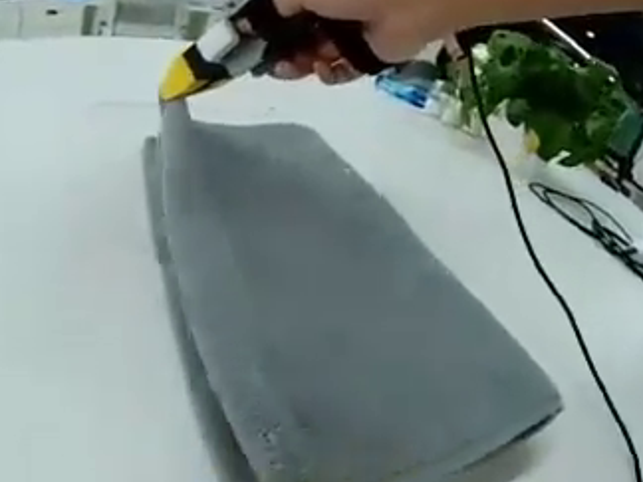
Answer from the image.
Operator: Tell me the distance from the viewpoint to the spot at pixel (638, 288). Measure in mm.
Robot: 509 mm.
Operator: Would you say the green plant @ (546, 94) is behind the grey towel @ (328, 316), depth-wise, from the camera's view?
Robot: Yes.
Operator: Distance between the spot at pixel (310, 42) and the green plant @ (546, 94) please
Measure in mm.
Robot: 605 mm.
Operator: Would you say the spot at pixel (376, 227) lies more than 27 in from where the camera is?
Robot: No.
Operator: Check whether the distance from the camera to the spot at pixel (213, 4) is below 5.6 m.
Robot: Yes.
